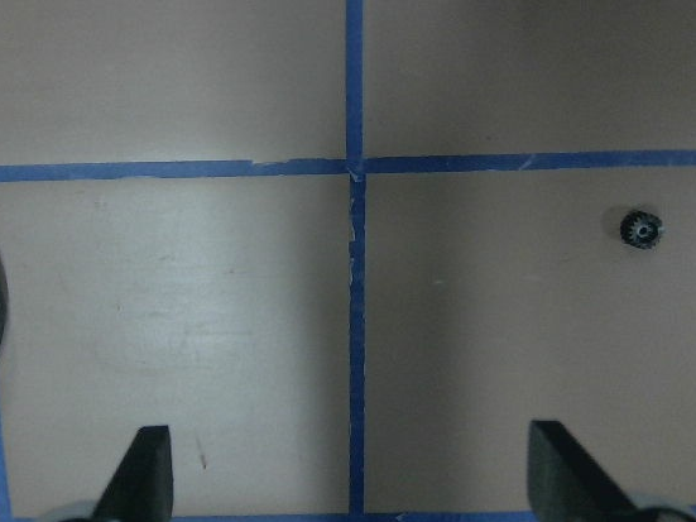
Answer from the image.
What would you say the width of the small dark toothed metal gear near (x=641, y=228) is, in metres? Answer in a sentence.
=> The width of the small dark toothed metal gear near (x=641, y=228) is 0.023 metres.
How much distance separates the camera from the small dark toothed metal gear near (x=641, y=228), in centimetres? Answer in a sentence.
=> In this image, the depth of the small dark toothed metal gear near (x=641, y=228) is roughly 35.8 centimetres.
